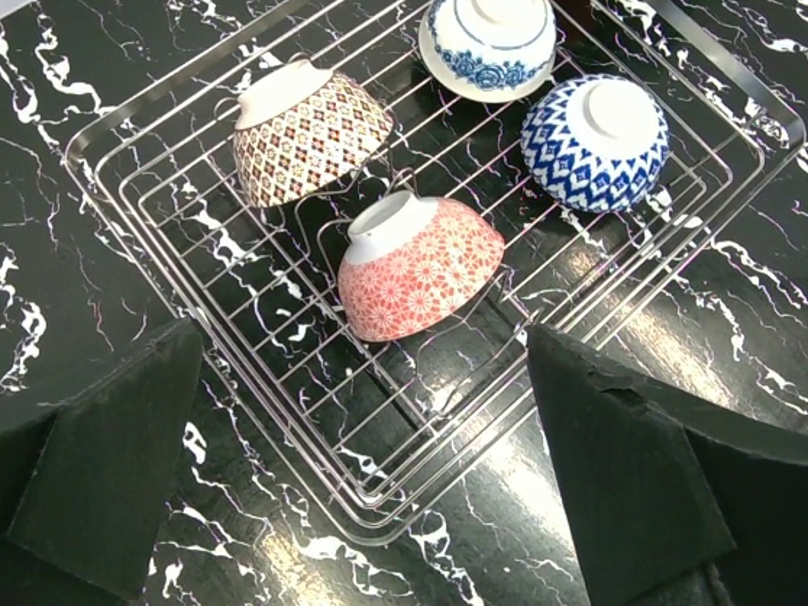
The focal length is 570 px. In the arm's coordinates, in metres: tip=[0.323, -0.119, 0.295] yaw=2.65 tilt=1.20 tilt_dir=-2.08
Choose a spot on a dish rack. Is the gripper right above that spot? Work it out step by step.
Dish rack: pixel (378, 425)
Spot straight below the gripper: (355, 415)
Gap right in the picture ≈ 0.018 m
Gap up in the picture ≈ -0.008 m
Picture right, in the arm's axes = (cos(yaw), sin(yaw)) = (cos(2.65), sin(2.65)) = (-0.882, 0.472)
Picture up, in the arm's axes = (-sin(yaw), cos(yaw)) = (-0.472, -0.882)
Move = gap right · picture right + gap up · picture up = 0.018 · (-0.882, 0.472) + (-0.008) · (-0.472, -0.882) = (-0.012, 0.016) m
New position = tip + move = (0.323, -0.119) + (-0.012, 0.016) = (0.311, -0.103) m
Length of the move = √((-0.012)² + 0.016²) = 0.02000 m
Lined up (within 0.02 m)? 0.02000 ≥ 0.02, so no
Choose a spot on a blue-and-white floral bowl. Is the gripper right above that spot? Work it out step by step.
Blue-and-white floral bowl: pixel (488, 32)
Spot straight below the gripper: (355, 415)
Gap right in the picture ≈ 0.097 m
Gap up in the picture ≈ 0.279 m
Picture right, in the arm's axes = (cos(yaw), sin(yaw)) = (cos(2.65), sin(2.65)) = (-0.882, 0.472)
Picture up, in the arm's axes = (-sin(yaw), cos(yaw)) = (-0.472, -0.882)
Move = gap right · picture right + gap up · picture up = 0.097 · (-0.882, 0.472) + 0.279 · (-0.472, -0.882) = (-0.217, -0.200) m
New position = tip + move = (0.323, -0.119) + (-0.217, -0.200) = (0.106, -0.319) m
Length of the move = √((-0.217)² + (-0.200)²) = 0.295 m
Lined up (within 0.02 m)? 0.295 ≥ 0.02, so no
